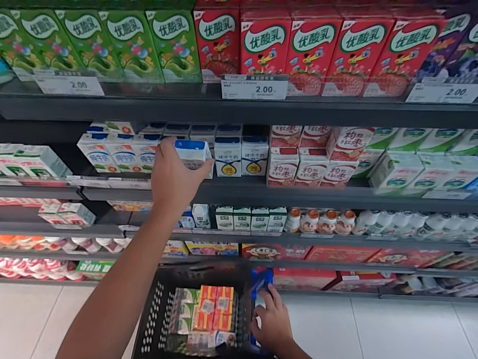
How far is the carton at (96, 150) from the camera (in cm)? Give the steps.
Edge pixels: (83, 133), (119, 172)
Real span ~ 13.6 cm
Apparent span = sqrt((119 - 83)**2 + (172 - 133)**2) = 53 px
Focal length ~ 230 px
Depth = focal length * real span / apparent span = 230 * 13.6 / 53 = 59.0 cm
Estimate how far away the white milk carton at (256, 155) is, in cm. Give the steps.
Edge pixels: (255, 135), (255, 176)
Real span ~ 10.3 cm
Apparent span = 176 - 135 = 41 px
Depth = focal length * real span / apparent span = 230 * 10.3 / 41 = 57.8 cm
